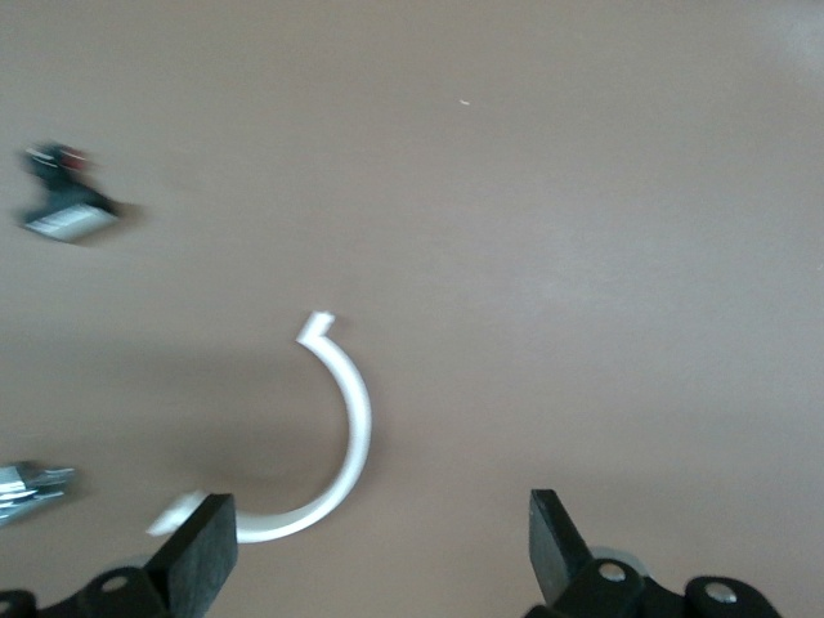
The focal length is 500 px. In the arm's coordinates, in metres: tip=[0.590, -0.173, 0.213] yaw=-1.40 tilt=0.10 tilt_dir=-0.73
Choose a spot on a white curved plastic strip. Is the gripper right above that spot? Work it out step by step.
White curved plastic strip: at (255, 528)
Going straight down, the gripper lands at: (381, 388)
Error right in the picture ≈ -0.096 m
Error up in the picture ≈ -0.100 m
Picture right, in the arm's axes = (cos(yaw), sin(yaw)) = (cos(-1.40), sin(-1.40)) = (0.170, -0.985)
Picture up, in the arm's axes = (-sin(yaw), cos(yaw)) = (0.985, 0.170)
Move = error right × picture right + error up × picture up = -0.096 × (0.170, -0.985) + (-0.100) × (0.985, 0.170) = (-0.115, 0.078) m
New position = tip + move = (0.590, -0.173) + (-0.115, 0.078) = (0.475, -0.095) m
Length of the move = √((-0.115)² + 0.078²) = 0.139 m
Lined up (within 0.02 m)? 0.139 ≥ 0.02, so no
